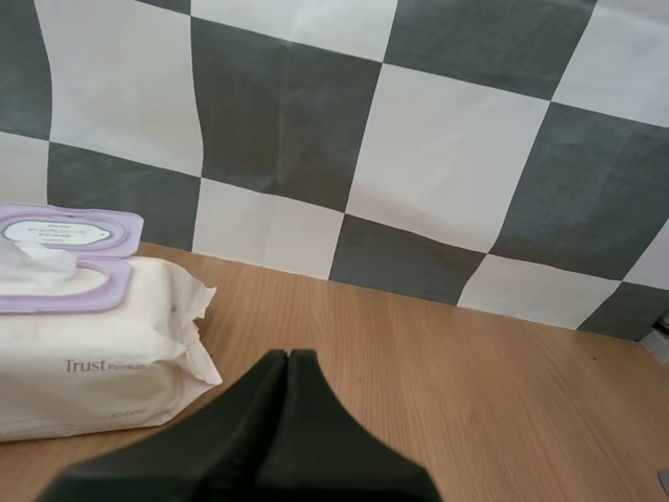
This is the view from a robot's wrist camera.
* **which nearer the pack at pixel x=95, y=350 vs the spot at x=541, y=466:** The pack at pixel x=95, y=350.
